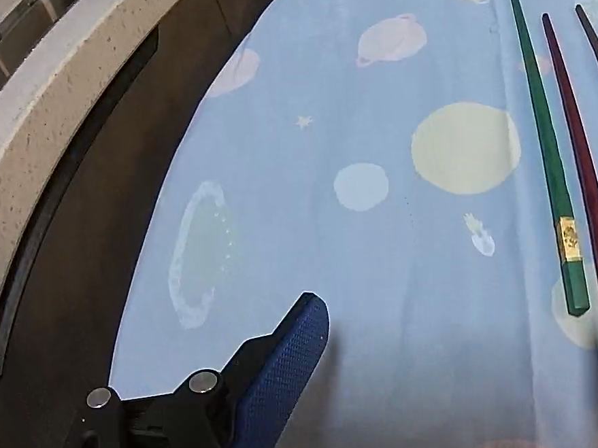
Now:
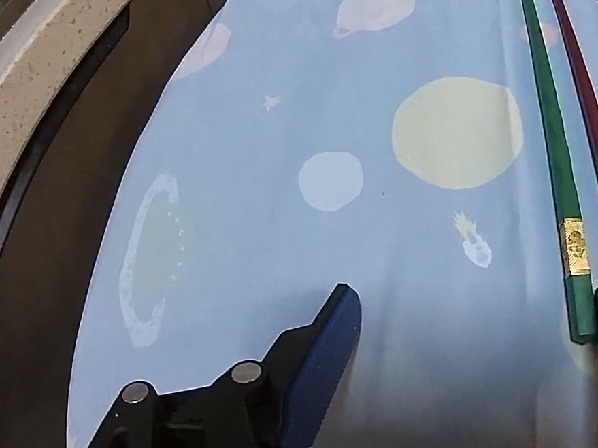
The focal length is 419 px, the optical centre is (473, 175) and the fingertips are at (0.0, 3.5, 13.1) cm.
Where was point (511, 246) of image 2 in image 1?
[511, 239]
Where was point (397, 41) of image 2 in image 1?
[411, 70]
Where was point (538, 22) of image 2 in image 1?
[533, 53]
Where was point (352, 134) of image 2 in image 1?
[374, 150]
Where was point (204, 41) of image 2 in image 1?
[234, 65]
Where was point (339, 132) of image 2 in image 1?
[363, 148]
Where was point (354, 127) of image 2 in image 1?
[378, 144]
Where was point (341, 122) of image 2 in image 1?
[364, 140]
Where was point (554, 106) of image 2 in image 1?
[549, 127]
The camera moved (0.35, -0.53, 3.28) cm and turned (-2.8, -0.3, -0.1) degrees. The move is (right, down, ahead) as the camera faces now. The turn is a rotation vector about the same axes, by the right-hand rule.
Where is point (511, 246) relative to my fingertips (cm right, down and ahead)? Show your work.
In image 1: (511, 239)
Lens distortion: small
With the camera's turn undone = (511, 239) rotated by (2.8, 0.3, 0.1) degrees = (513, 218)
Shift in y = 218 - 246 = -28 px
Pixels from centre = 218 - 175 = 43 px
Depth = (focal length * move down - pixels from centre * move ahead) / shift = (419 * (-0.53) - 43 * 3.28) / (-28) = (-222.07 - 141.04) / (-28) = -363.11 / (-28) = 13.0 cm
Right of the camera = (x - centre x) * depth / focal length = (511 - 473) * 13.0 / 419 = 1.2 cm
Down from the camera = (y - centre y) * depth / focal length = (246 - 175) * 13.0 / 419 = 2.2 cm
Offset = (right, down, depth) - fingertips = (1.2, 2.2, 13.0) - (0.0, 3.5, 13.1) = (1.2, -1.3, -0.1) cm
If I closed now, would that point be between the fingertips? maybe
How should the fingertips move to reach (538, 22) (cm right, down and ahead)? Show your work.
In image 1: (533, 53)
Lens distortion: small
With the camera's turn undone = (533, 53) rotated by (2.8, 0.3, 0.1) degrees = (536, 30)
Shift in y = 30 - 22 = 8 px, too small to triangulate
Depth by eye ~ 19.7 cm
Right of the camera ~ 3.2 cm
Down from the camera ~ -7.7 cm
Offset = (right, down, depth) - fingertips = (3.2, -7.7, 19.7) - (0.0, 3.5, 13.1) = (3.2, -11.2, 6.6) cm
If I closed now, would that point be between the fingertips? no
